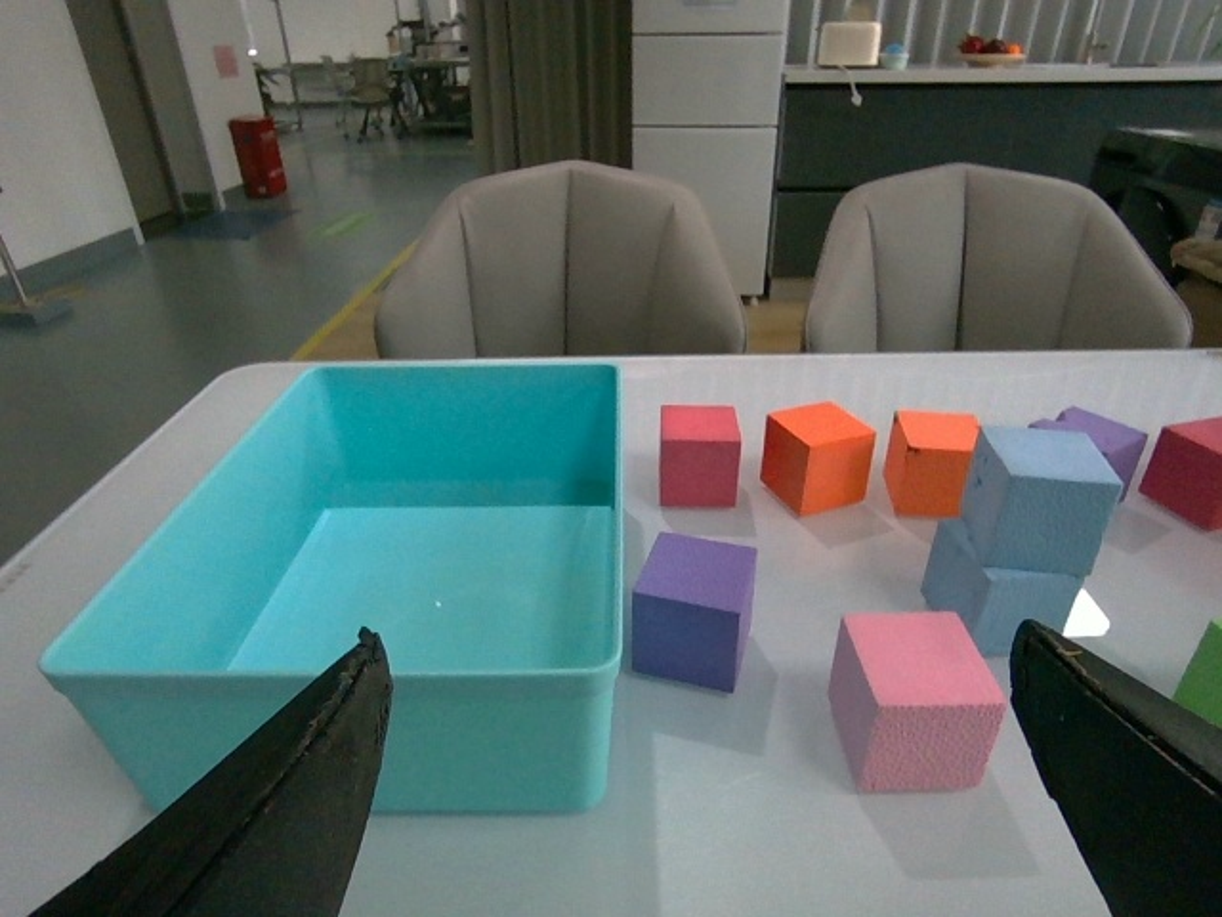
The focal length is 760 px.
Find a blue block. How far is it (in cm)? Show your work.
Position in the image: (1041, 491)
Opposite edges: (1034, 569), (1048, 430)
Size in pixels = √((1048 - 1034)² + (569 - 430)²) = 140 px
Actual size ≈ 7.9 cm
Distance = focal length · actual size / size in pixels = 760 · 7.9 / 140 = 42.9 cm
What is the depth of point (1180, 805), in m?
0.07
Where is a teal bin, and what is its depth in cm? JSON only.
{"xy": [434, 507], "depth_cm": 58.7}
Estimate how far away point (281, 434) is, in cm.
51.4
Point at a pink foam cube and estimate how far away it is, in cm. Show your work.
Position in the image: (919, 702)
Opposite edges: (915, 612), (919, 789)
Size in pixels = √((919 - 915)² + (789 - 612)²) = 177 px
Actual size ≈ 8.4 cm
Distance = focal length · actual size / size in pixels = 760 · 8.4 / 177 = 36.1 cm
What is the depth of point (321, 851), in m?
0.08
